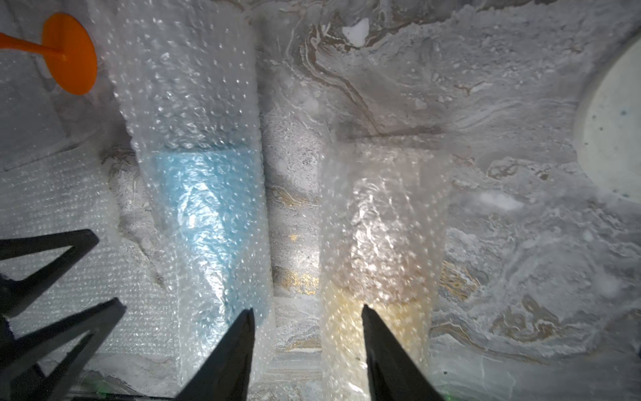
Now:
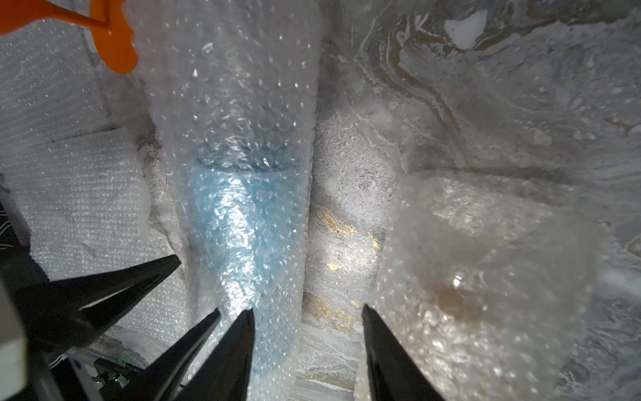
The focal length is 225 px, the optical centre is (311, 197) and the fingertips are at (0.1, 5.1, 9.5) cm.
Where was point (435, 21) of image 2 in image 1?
[335, 28]
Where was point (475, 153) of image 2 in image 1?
[381, 122]
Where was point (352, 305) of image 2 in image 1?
[314, 268]
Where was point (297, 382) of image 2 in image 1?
[279, 356]
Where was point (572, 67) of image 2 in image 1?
[427, 52]
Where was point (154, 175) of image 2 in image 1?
[120, 186]
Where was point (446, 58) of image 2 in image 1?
[348, 54]
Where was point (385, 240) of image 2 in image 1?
[323, 198]
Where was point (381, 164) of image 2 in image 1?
[317, 142]
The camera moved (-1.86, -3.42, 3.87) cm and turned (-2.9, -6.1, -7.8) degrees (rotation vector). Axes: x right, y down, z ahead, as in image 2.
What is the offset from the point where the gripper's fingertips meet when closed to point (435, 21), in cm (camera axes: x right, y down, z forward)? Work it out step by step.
Same point in image 1: (335, 28)
Lens distortion: small
Without the rotation = (335, 28) rotated by (2.9, 6.1, 7.8) degrees = (386, 12)
Shift in x = 386 - 435 = -49 px
Pixels from centre = 386 - 311 = 75 px
Depth = (focal length · move right - pixels from centre · move ahead) / shift = (225 · (-1.86) - 75 · 3.87) / (-49) = (-418.5 - 290.25) / (-49) = -708.75 / (-49) = 14.5 cm
Right of the camera ≈ 8.1 cm
Down from the camera ≈ -10.6 cm
From the fingertips = (right, down, depth) - fingertips = (8.1, -10.6, 14.5) - (0.1, 5.1, 9.5) = (8.0, -15.7, 5.0) cm
Between the fingers? no
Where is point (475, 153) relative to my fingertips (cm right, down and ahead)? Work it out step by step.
Same point in image 1: (381, 122)
Lens distortion: small
Without the rotation = (381, 122) rotated by (2.9, 6.1, 7.8) degrees = (421, 118)
Shift in x = 421 - 475 = -54 px
Pixels from centre = 421 - 311 = 110 px
Depth = (focal length · move right - pixels from centre · move ahead) / shift = (225 · (-1.86) - 110 · 3.87) / (-54) = (-418.5 - 425.7) / (-54) = -844.2 / (-54) = 15.6 cm
Right of the camera ≈ 11.4 cm
Down from the camera ≈ -2.8 cm
From the fingertips = (right, down, depth) - fingertips = (11.4, -2.8, 15.6) - (0.1, 5.1, 9.5) = (11.3, -7.9, 6.1) cm
Between the fingers? no
